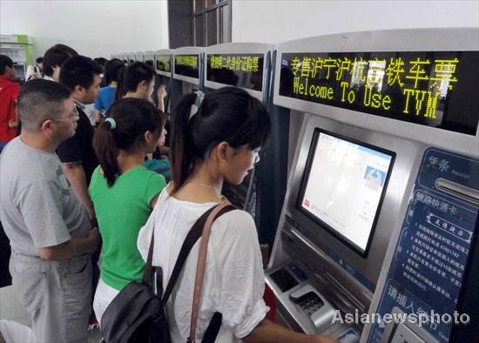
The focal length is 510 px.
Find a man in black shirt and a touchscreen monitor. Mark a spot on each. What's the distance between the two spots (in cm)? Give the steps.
Man in black shirt: at (83, 137), depth ≈ 231.2 cm
Touchscreen monitor: at (345, 187), depth ≈ 151.5 cm
Gap in the image plane ≈ 104.4 cm
Depth gap = 231.2 − 151.5 = 79.7 cm
Straight-line distance = √(gap in the image plane² + depth gap²) = √(104.4² + 79.7²) = 131.3 cm
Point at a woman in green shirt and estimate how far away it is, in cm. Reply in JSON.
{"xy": [124, 191], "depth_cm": 164.1}
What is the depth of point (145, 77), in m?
3.003
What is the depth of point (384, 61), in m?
1.236
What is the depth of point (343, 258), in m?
1.479
